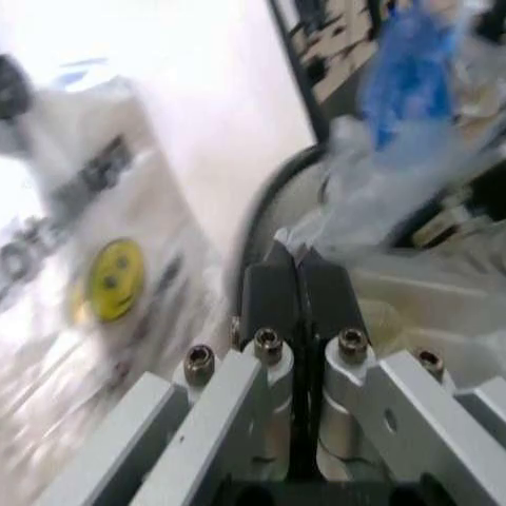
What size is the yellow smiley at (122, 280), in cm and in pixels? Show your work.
Actual span ≈ 6.7 cm
Edges: (89, 276), (143, 283)
Span in the image = √((143 − 89)² + (283 − 276)²) = 54 px
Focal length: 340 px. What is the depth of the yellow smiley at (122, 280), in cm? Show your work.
Depth = focal length × actual span ÷ span in the image = 340 × 6.7 ÷ 54 = 42.2 cm
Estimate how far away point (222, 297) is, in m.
0.533
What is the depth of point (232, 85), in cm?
61.5
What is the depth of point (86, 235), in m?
0.404
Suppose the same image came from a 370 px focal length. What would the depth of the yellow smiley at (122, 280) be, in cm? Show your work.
Depth = focal length × actual span ÷ span in the image = 370 × 6.7 ÷ 54 = 45.9 cm
